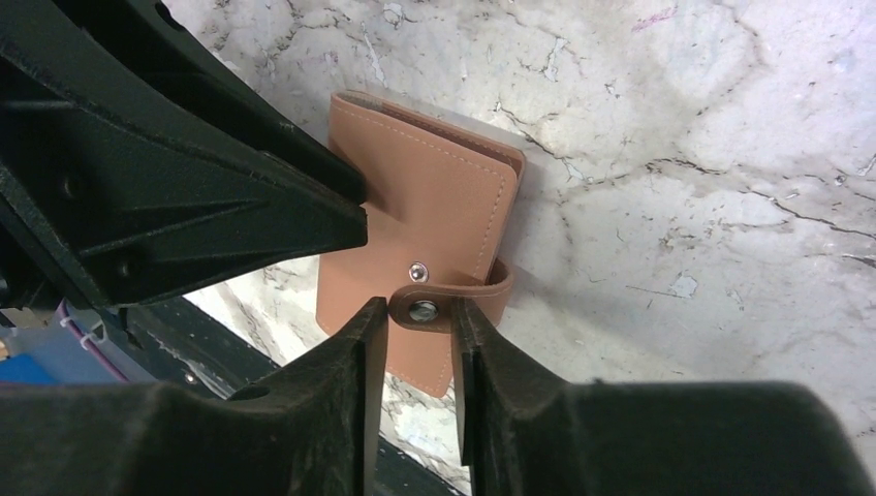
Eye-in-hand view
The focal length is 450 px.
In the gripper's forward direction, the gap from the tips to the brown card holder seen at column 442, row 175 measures 3.2 cm.
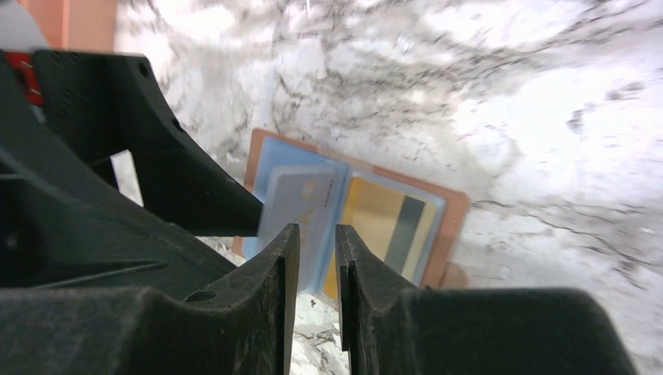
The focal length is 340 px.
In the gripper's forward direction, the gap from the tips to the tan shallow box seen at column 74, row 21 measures 24.1 cm.
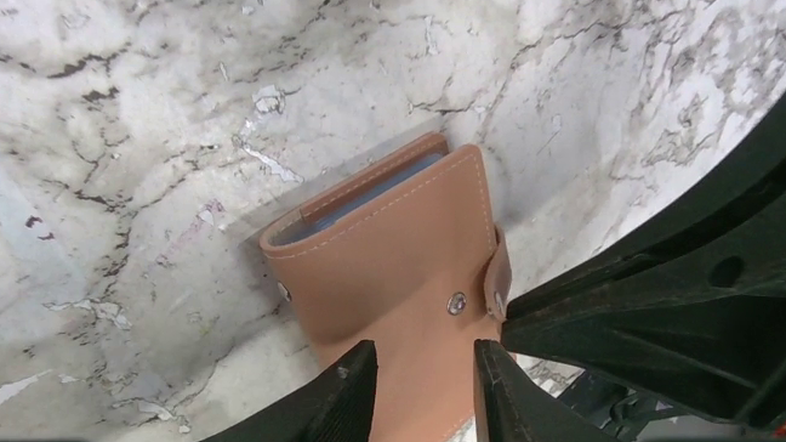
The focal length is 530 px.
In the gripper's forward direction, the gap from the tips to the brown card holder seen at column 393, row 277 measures 2.6 cm.
